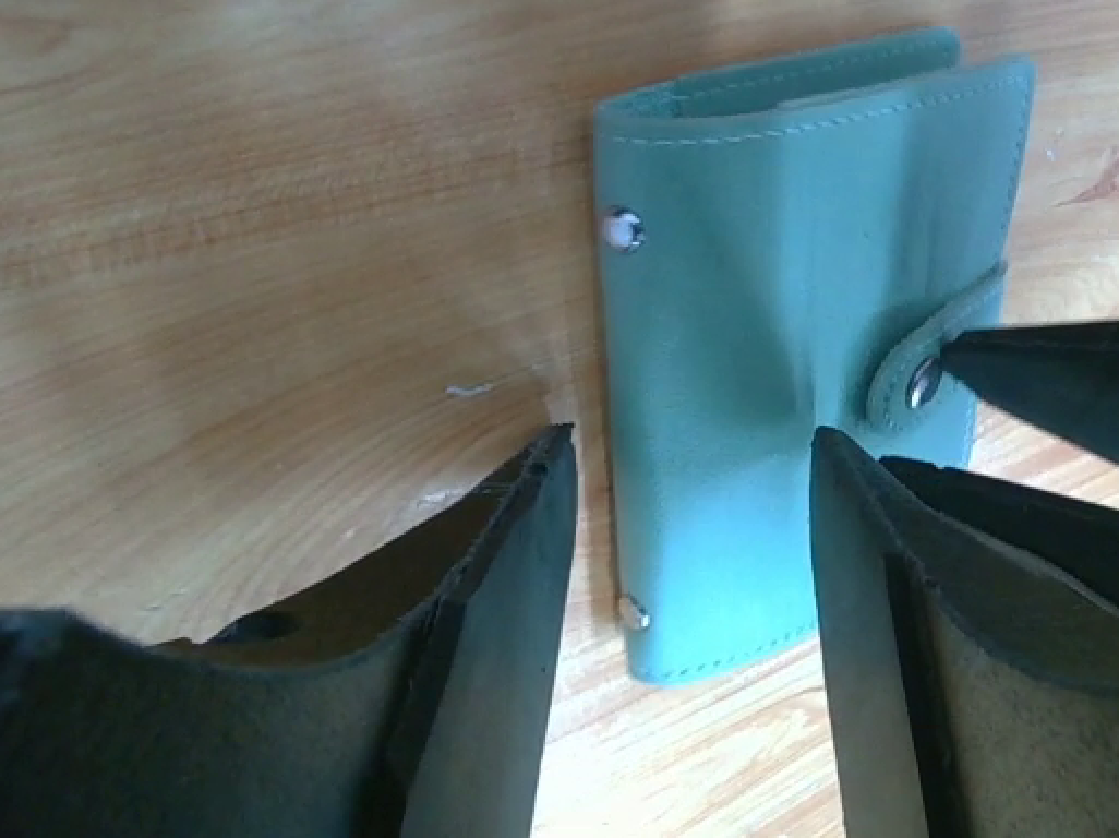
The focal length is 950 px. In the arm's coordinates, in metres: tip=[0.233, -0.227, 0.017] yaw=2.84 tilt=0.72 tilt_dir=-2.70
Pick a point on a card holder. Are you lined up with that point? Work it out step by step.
Card holder: pixel (805, 171)
Where the gripper would land, going straight down: (688, 442)
Gap right in the image: about 0.015 m
Gap up in the image: about 0.043 m
Image right, in the arm's axes = (cos(yaw), sin(yaw)) = (cos(2.84), sin(2.84)) = (-0.955, 0.297)
Image up, in the arm's axes = (-sin(yaw), cos(yaw)) = (-0.297, -0.955)
Move = gap right * image right + gap up * image up = 0.015 * (-0.955, 0.297) + 0.043 * (-0.297, -0.955) = (-0.027, -0.037) m
Target = tip + move = (0.233, -0.227) + (-0.027, -0.037) = (0.206, -0.264) m
Distance to move = sqrt((-0.027)^2 + (-0.037)^2) = 0.046 m
Lined up (within 0.02 m)? 0.046 >= 0.02, so no
